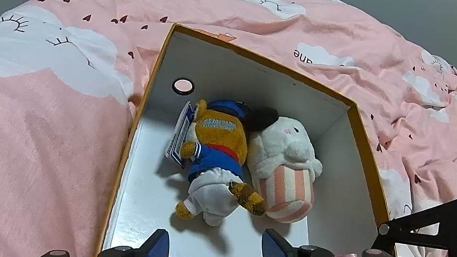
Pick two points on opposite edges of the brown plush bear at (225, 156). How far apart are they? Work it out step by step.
Physical span ≈ 12.8 cm
Edge pixels: (217, 225), (233, 101)
Span in the image = sqrt((233 - 217)^2 + (225 - 101)^2) = 125 px
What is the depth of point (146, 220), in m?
0.260
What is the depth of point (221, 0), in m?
0.508
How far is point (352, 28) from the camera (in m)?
0.570
